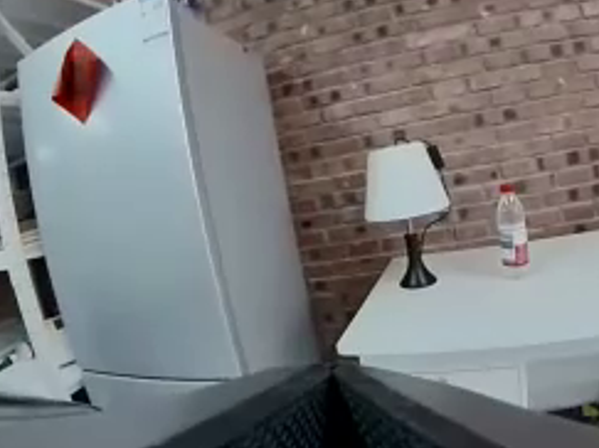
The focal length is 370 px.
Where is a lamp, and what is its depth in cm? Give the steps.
Location: (407, 190)
Edges: (366, 214), (440, 214)
Size in pixels = 440 - 366 = 74 px
Actual size ≈ 17.2 cm
Depth = focal length × actual size / size in pixels = 370 × 17.2 / 74 = 86.0 cm
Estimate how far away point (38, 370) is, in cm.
96.2
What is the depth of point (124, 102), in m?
0.708
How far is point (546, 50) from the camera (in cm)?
106.5
